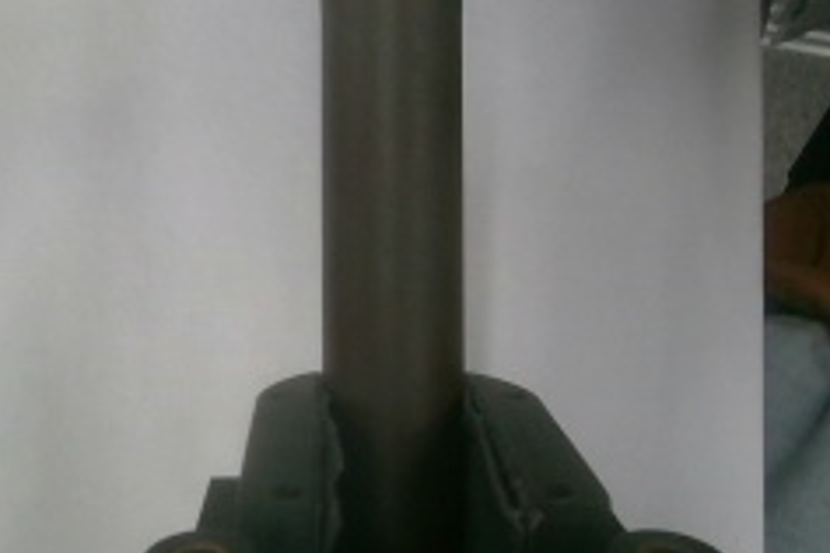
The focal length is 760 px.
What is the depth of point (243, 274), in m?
0.212
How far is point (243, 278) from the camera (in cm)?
21.1
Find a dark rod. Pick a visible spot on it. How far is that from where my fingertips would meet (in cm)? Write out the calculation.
Where the fingertips would meet: pixel (389, 436), depth ≈ 11.2 cm
Dark rod: pixel (393, 12), depth ≈ 8.3 cm
Forward = object depth − fingertip depth = 8.3 − 11.2 = -2.9 cm
Right of the fingertips ≈ -0.2 cm
Down from the fingertips ≈ -4.8 cm
Total distance = √(forward² + right² + down²) = √((-2.9)² + (-0.2)² + (-4.8)²) = 5.6 cm
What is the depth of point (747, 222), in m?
0.229
